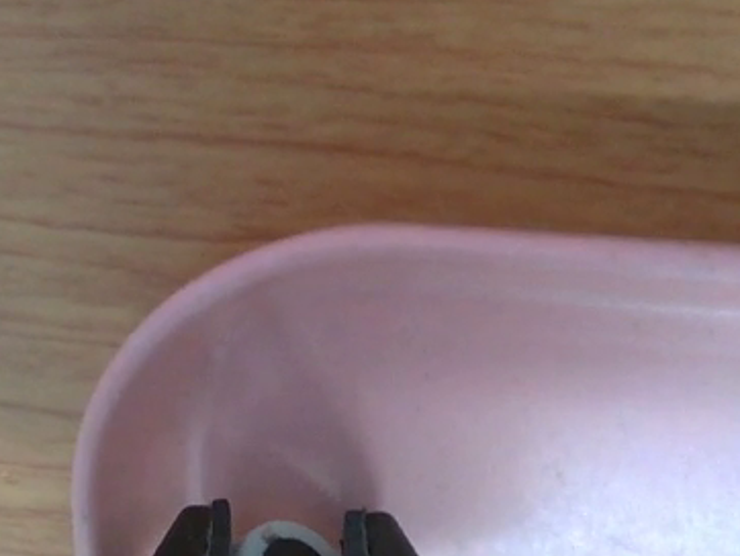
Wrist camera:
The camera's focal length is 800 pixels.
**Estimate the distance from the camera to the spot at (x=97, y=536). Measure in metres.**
0.094 metres.

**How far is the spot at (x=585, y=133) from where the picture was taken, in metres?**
0.084 metres.

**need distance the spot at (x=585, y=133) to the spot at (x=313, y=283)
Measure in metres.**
0.032 metres.

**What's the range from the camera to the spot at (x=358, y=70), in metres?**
0.083 metres.

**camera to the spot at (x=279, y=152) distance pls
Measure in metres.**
0.086 metres.

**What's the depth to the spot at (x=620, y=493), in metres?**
0.094 metres.

